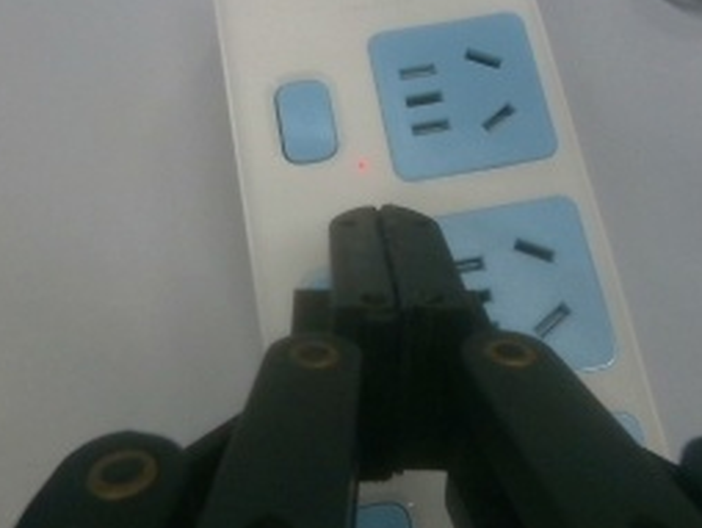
Operator: What's the actual width across the blue switch @ (308,128)? Give it in inches. Number only.
Robot: 0.5
Operator: Length of the blue switch @ (308,128) (longest side)? Give it in inches. Number only.
Robot: 0.7
